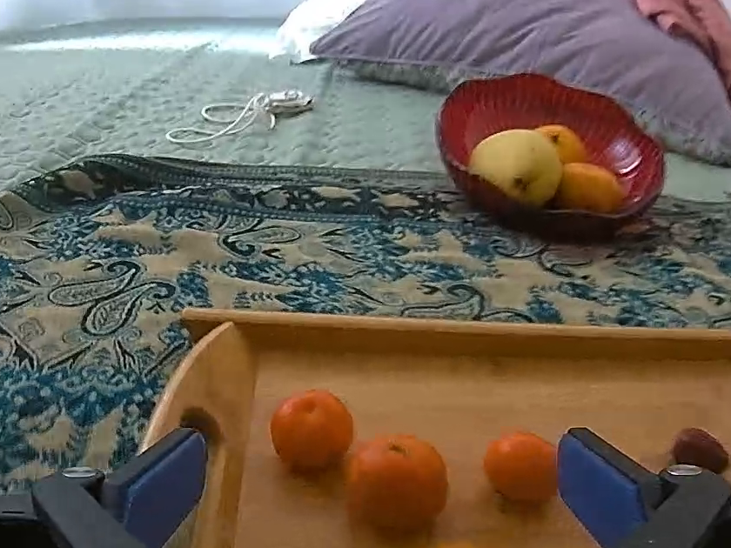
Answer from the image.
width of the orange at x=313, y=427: 3.6cm
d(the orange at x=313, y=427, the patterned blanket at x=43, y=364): 16.7cm
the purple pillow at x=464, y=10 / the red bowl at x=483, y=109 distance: 40.4cm
